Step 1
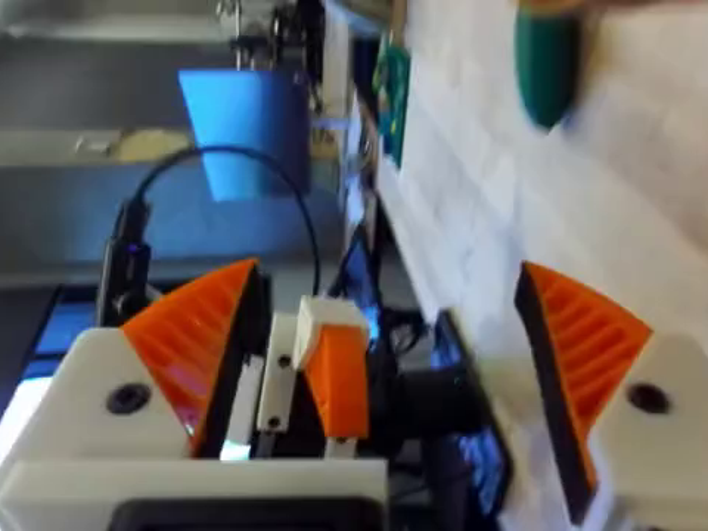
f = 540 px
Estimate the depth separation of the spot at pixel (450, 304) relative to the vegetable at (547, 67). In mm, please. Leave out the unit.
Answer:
289
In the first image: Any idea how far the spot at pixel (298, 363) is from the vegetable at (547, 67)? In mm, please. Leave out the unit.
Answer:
226
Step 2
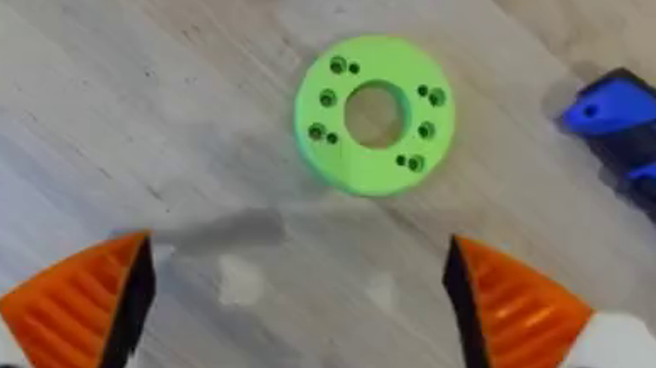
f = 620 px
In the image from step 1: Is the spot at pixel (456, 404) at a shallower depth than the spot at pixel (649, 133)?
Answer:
No
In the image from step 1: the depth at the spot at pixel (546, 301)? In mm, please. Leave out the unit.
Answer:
184
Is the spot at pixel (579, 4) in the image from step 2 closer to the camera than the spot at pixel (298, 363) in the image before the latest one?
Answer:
No
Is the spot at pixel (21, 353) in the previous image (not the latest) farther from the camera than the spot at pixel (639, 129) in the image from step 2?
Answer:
Yes
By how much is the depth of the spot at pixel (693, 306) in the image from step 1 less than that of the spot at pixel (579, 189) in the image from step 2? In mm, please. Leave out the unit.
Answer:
142
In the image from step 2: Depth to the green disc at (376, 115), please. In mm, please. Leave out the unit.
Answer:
356
